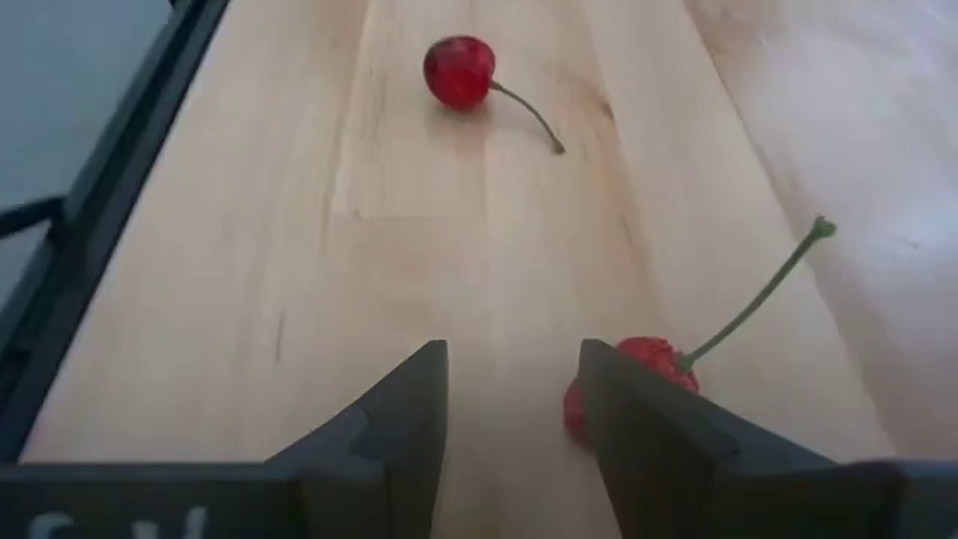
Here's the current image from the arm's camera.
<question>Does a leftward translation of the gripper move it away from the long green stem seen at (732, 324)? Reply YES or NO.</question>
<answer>YES</answer>
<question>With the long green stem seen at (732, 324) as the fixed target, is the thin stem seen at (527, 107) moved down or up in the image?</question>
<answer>down</answer>
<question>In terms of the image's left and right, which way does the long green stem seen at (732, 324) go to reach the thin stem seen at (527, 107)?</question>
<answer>left</answer>
